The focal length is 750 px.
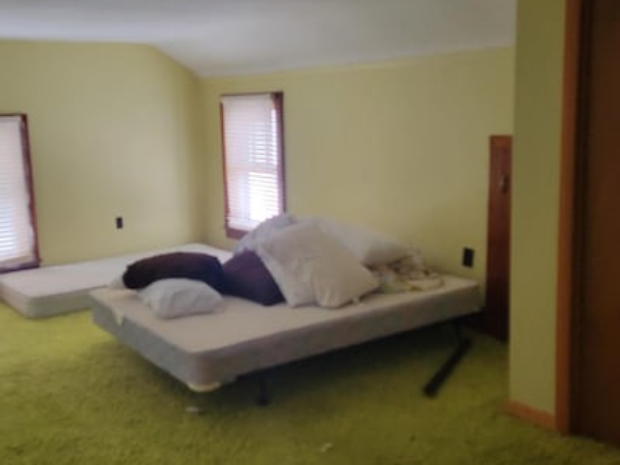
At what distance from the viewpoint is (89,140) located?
5963 mm

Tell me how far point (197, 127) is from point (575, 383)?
431 cm

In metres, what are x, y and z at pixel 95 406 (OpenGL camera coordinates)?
(-1.00, -0.82, -3.47)

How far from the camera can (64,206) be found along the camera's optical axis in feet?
19.3

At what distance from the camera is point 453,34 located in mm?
4152

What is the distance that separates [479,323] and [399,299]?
28.8 inches

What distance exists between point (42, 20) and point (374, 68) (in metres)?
2.10

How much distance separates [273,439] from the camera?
3.14 metres

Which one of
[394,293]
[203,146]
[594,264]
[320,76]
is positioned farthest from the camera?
[203,146]

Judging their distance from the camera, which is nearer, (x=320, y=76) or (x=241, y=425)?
(x=241, y=425)

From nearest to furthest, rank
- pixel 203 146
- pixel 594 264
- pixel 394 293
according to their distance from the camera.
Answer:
1. pixel 594 264
2. pixel 394 293
3. pixel 203 146

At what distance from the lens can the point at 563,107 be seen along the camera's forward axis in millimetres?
2958

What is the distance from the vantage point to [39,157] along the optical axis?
5.72m

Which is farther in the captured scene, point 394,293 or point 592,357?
point 394,293

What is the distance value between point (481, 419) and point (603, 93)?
1457mm

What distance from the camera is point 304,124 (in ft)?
18.1

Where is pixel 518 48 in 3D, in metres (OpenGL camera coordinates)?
(0.85, 0.75, -3.07)

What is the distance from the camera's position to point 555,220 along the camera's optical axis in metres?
3.06

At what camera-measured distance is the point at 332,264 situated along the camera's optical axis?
397 centimetres

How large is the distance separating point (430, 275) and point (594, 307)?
56.4 inches

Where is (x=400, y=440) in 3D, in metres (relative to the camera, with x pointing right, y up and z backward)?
(0.37, -0.86, -3.12)

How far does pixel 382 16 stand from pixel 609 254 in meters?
1.96

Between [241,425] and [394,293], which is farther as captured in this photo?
[394,293]
